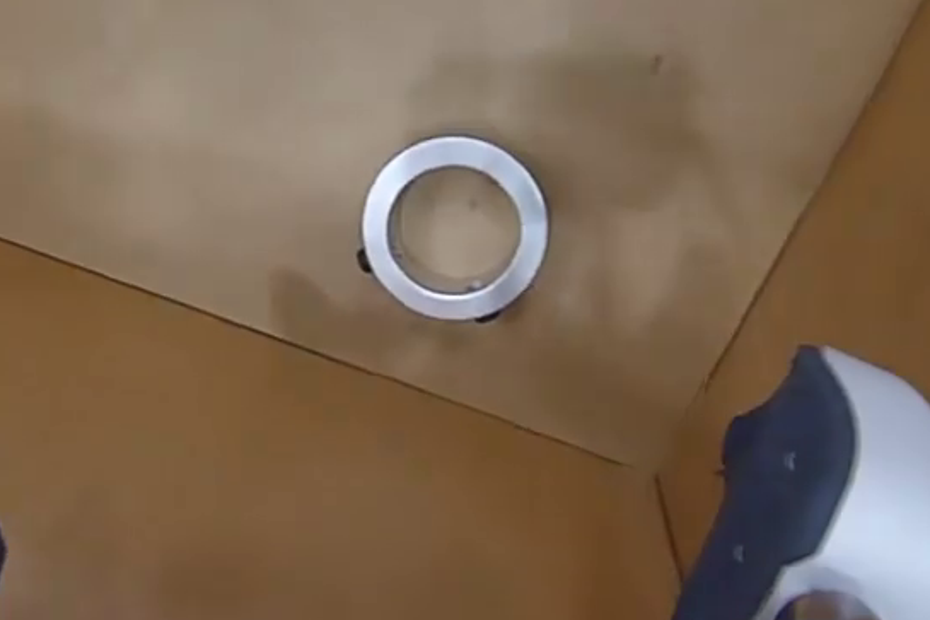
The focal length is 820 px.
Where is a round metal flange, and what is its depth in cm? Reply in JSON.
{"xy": [453, 149], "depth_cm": 21.0}
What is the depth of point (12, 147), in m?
0.251
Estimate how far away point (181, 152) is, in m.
0.240
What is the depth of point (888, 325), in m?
0.152
